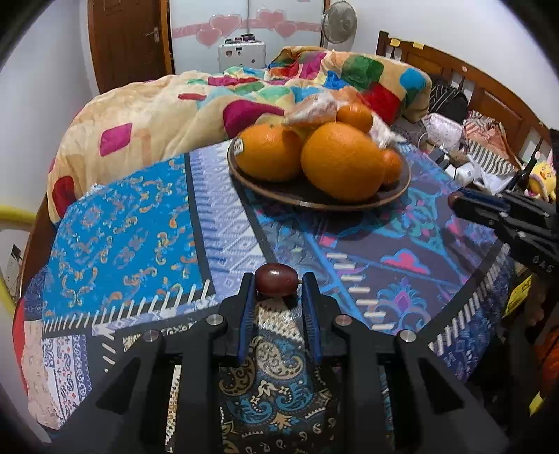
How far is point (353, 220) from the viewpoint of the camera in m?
0.17

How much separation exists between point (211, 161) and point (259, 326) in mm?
186

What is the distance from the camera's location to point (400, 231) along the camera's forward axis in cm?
16.4

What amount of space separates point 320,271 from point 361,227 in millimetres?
55

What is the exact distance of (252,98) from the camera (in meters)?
0.46

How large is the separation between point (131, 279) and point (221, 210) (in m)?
0.10

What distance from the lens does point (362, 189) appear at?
14.1 cm

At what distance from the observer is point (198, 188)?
0.20 m

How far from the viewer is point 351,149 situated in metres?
0.13

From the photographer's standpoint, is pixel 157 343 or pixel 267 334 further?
pixel 267 334

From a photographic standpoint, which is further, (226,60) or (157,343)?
(226,60)

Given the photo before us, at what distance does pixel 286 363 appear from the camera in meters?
0.10

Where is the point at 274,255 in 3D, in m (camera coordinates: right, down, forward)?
(-0.004, 0.021, 0.151)

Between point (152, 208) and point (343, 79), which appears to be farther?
point (343, 79)

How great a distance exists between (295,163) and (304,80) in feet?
1.89

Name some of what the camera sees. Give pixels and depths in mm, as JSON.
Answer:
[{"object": "glossy red fruit", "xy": [275, 280], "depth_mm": 118}, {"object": "brown plate", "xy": [314, 200], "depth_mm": 166}, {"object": "patterned cloth", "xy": [139, 223], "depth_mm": 170}]

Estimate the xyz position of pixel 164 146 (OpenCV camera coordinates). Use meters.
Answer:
(-0.235, -0.159, 0.371)

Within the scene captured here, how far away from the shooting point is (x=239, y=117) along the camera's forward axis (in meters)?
0.38
